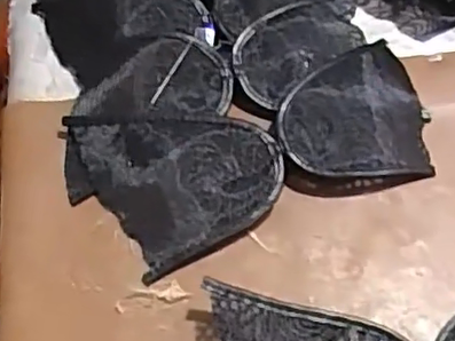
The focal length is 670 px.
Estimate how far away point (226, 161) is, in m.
0.365
